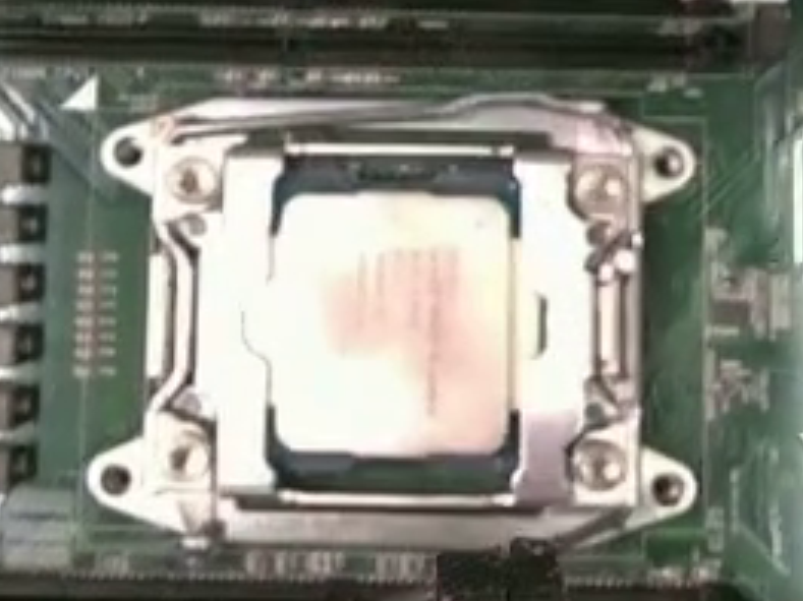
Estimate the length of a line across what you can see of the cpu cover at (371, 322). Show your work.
True size ≈ 8.3 cm
Endpoints: (146, 325), (638, 320)
Size in pixels = √((638 - 146)² + (325 - 320)²) = 492 px
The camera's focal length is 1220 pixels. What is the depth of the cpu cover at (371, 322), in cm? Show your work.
Depth = focal length · true size / size in pixels = 1220 · 8.3 / 492 = 20.6 cm
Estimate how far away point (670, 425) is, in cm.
20.8
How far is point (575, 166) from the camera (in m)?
0.207
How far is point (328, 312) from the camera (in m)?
0.202
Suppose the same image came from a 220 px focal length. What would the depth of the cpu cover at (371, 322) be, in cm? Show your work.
Depth = focal length · true size / size in pixels = 220 · 8.3 / 492 = 3.7 cm
